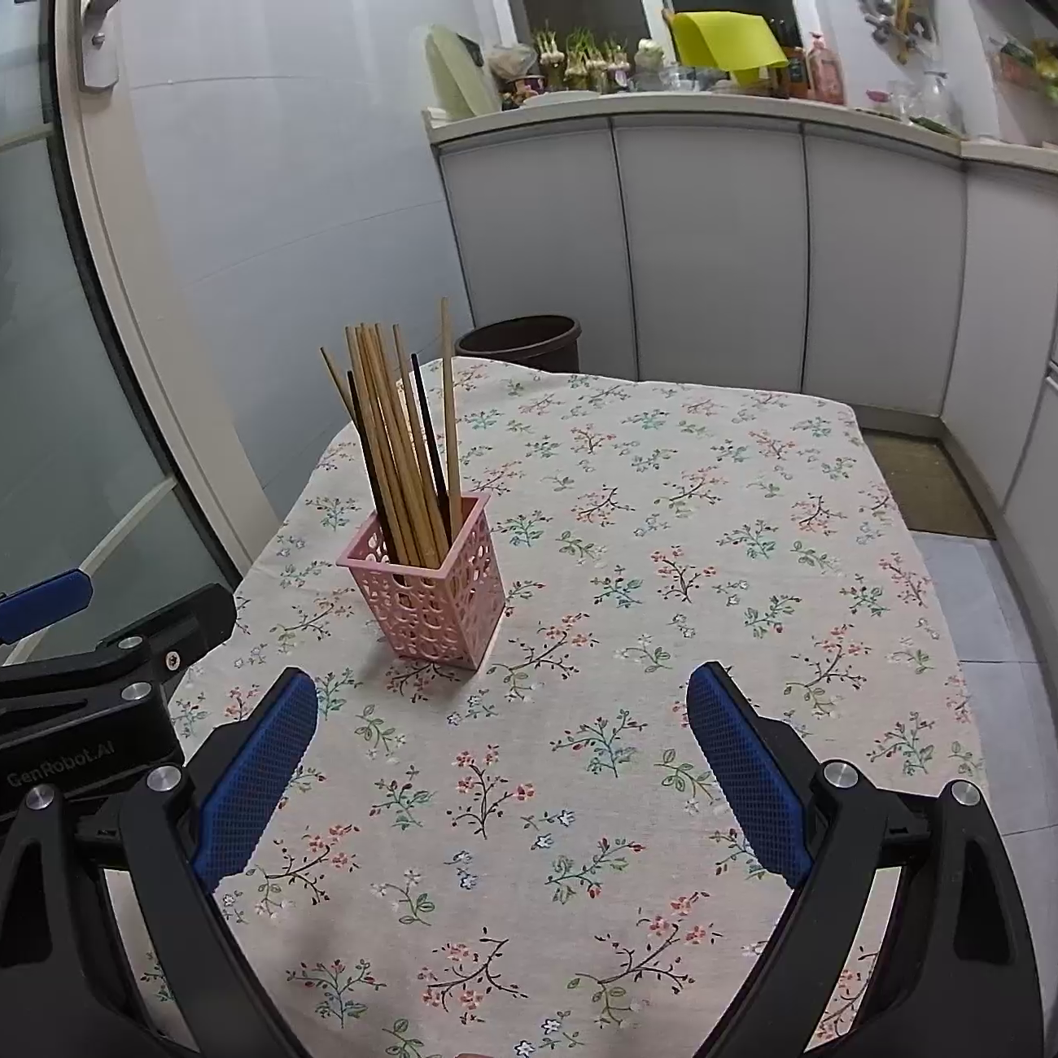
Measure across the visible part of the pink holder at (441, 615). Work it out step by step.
Physical size ≈ 9.5 cm
Edges: (364, 598), (499, 578)
Size in the image = √((499 − 364)² + (598 − 578)²) = 136 px
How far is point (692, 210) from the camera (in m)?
0.81
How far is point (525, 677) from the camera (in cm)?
33.0
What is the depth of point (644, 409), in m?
0.56
